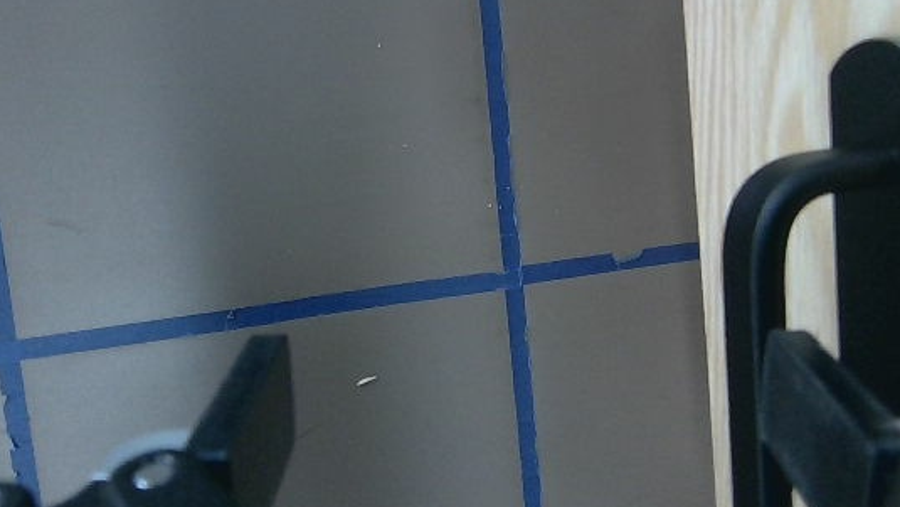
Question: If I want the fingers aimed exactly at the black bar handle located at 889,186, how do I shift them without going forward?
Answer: Right by 9.0 cm, up by 2.6 cm.

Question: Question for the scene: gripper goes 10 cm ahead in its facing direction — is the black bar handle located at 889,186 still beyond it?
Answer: No.

